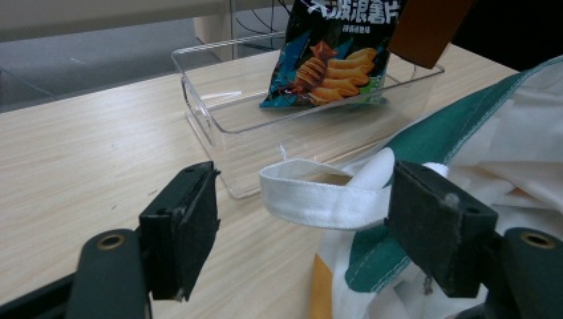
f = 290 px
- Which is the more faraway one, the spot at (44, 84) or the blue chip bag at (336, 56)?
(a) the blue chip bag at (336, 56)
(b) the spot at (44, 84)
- b
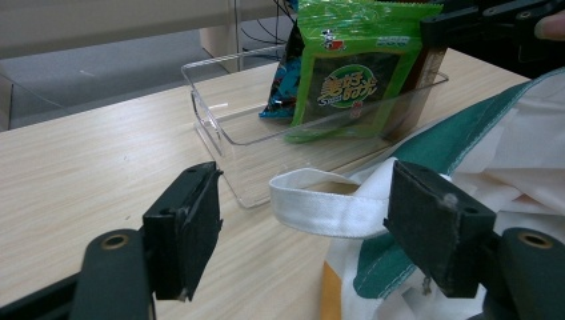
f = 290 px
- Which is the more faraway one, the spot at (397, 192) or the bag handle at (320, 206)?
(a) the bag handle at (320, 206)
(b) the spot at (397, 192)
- a
